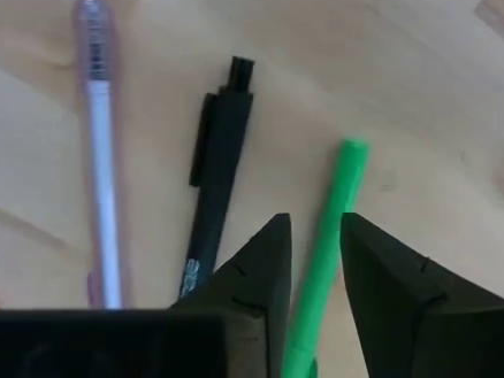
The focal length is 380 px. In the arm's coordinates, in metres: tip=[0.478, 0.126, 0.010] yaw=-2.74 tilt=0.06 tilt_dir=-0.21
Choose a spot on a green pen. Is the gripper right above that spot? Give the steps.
Green pen: at (338, 189)
Spot straight below the gripper: (325, 217)
Offset right in the picture: about 0.004 m
Offset up in the picture: about 0.010 m
Picture right, in the arm's axes = (cos(yaw), sin(yaw)) = (cos(-2.74), sin(-2.74)) = (-0.920, -0.391)
Picture up, in the arm's axes = (-sin(yaw), cos(yaw)) = (0.391, -0.920)
Move = offset right * picture right + offset up * picture up = 0.004 * (-0.920, -0.391) + 0.010 * (0.391, -0.920) = (0.000, -0.011) m
New position = tip + move = (0.478, 0.126) + (0.000, -0.011) = (0.478, 0.115) m
Length of the move = sqrt(0.000^2 + (-0.011)^2) = 0.011 m
Lined up (within 0.02 m)? 0.011 < 0.02, so yes
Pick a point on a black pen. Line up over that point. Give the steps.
Black pen: at (214, 166)
Spot straight below the gripper: (325, 217)
Offset right in the picture: about -0.034 m
Offset up in the picture: about 0.018 m
Picture right, in the arm's axes = (cos(yaw), sin(yaw)) = (cos(-2.74), sin(-2.74)) = (-0.920, -0.391)
Picture up, in the arm's axes = (-sin(yaw), cos(yaw)) = (0.391, -0.920)
Move = offset right * picture right + offset up * picture up = -0.034 * (-0.920, -0.391) + 0.018 * (0.391, -0.920) = (0.038, -0.003) m
New position = tip + move = (0.478, 0.126) + (0.038, -0.003) = (0.516, 0.123) m
Length of the move = sqrt(0.038^2 + (-0.003)^2) = 0.038 m
Lined up already (within 0.02 m)? 0.038 >= 0.02, so no
